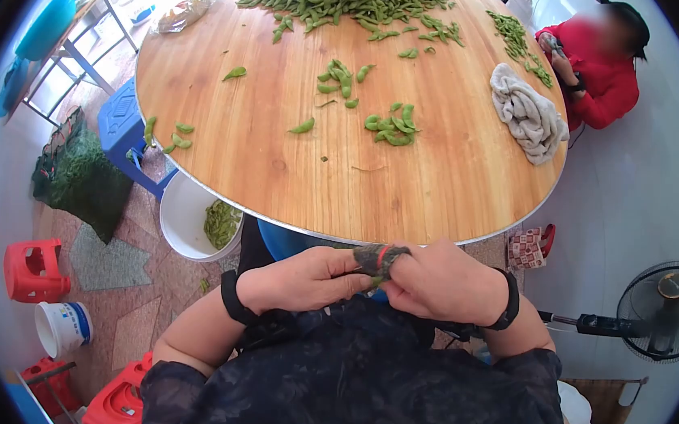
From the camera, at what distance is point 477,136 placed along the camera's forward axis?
1.203ft

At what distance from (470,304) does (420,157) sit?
222mm

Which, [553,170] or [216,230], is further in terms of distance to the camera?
[216,230]

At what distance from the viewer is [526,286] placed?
1106 millimetres

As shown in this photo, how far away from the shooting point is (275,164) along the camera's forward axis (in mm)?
315

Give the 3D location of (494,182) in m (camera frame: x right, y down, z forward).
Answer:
(0.260, -0.053, 0.357)

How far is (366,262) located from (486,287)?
121 mm

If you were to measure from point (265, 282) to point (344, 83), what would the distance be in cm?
29.4

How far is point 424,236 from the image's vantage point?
32.4 cm

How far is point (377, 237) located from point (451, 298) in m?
0.14

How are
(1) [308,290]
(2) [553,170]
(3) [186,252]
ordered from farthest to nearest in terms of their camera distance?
(3) [186,252]
(2) [553,170]
(1) [308,290]

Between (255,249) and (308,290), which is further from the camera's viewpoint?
(255,249)

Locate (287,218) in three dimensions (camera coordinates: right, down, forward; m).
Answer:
(-0.065, 0.008, 0.305)

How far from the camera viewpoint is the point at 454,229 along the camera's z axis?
33.2cm

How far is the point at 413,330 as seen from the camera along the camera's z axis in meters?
0.36

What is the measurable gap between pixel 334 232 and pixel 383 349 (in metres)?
0.15

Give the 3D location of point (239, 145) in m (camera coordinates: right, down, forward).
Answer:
(-0.137, -0.092, 0.313)

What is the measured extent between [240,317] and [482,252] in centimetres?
122.0

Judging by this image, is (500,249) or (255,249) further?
(500,249)

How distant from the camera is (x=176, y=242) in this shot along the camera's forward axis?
26.07 inches

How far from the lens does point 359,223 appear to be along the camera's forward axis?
1.034 feet

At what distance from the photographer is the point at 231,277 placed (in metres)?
0.24

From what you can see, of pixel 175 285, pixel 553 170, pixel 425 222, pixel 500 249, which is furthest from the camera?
pixel 500 249
